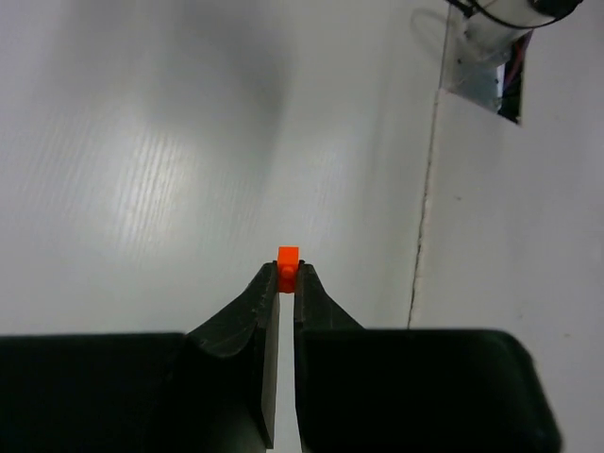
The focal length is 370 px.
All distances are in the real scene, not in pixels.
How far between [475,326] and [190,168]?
0.33 meters

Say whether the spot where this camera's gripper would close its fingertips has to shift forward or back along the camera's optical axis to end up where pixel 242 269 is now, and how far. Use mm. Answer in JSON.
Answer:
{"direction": "forward", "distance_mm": 164}

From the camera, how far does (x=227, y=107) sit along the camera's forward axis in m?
0.33

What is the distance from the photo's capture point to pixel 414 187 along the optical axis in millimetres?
392

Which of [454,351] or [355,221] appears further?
[355,221]

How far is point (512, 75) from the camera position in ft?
1.53

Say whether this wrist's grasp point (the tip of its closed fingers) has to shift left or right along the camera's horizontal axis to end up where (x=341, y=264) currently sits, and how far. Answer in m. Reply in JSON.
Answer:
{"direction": "right", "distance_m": 0.040}

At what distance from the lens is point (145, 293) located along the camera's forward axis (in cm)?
28.3

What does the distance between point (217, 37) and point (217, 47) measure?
1.0 cm

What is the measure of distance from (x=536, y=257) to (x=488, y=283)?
86 mm

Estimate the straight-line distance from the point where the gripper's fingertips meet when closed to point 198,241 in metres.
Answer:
0.17

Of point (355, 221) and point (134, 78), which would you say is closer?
point (134, 78)

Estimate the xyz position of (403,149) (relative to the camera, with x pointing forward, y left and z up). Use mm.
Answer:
(392, -104, 82)

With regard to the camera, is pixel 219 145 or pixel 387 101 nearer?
pixel 219 145

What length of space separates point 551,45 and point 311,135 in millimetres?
400

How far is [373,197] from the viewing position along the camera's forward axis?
37.1 centimetres

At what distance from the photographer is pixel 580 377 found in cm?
44.6

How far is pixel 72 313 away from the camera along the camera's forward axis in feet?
0.86

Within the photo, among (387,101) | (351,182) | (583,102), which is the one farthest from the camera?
(583,102)

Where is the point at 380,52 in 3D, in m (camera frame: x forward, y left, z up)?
(0.398, -0.081, 0.189)

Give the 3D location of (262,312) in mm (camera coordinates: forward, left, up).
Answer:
(94, 11, -22)

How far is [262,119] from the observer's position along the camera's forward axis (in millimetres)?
337

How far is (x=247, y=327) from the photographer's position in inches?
3.32

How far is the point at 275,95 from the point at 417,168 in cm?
16.8

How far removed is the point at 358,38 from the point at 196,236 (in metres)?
0.27

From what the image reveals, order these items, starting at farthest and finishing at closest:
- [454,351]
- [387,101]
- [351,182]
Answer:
[387,101]
[351,182]
[454,351]

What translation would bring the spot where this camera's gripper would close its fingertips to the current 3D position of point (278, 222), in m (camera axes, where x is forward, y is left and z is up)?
(0.181, 0.017, 0.023)
